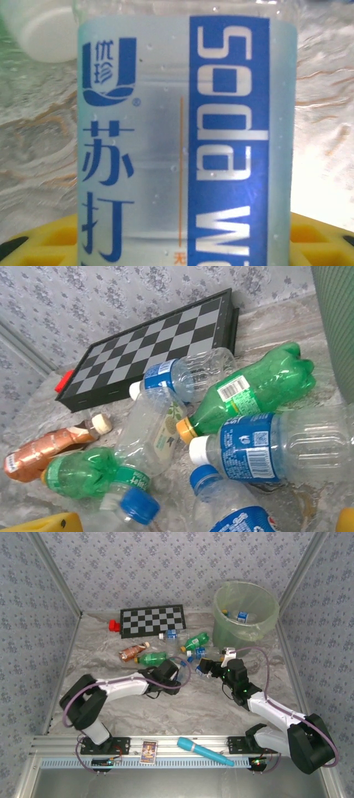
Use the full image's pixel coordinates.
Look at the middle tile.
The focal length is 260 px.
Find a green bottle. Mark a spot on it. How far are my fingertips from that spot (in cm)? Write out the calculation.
Where the fingertips would meet: pixel (209, 523), depth: about 9.3 cm
Green bottle: pixel (259, 392), depth: about 26.1 cm
Forward = object depth - fingertip depth = 26.1 - 9.3 = 16.8 cm
Right of the fingertips: about 5.2 cm
Down from the fingertips: about -6.8 cm
Distance = sqrt(forward^2 + right^2 + down^2) = sqrt(16.8^2 + 5.2^2 + (-6.8)^2) = 18.9 cm
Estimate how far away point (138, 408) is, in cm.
33.1
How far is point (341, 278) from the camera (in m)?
0.146
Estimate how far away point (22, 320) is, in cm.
67.0
